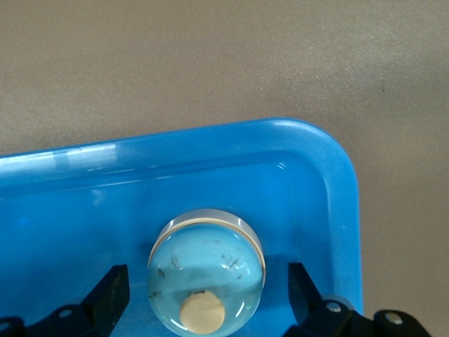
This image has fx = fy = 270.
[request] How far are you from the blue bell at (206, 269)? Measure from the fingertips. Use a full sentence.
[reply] The blue bell at (206, 269) lies roughly 4.3 cm from the fingertips.
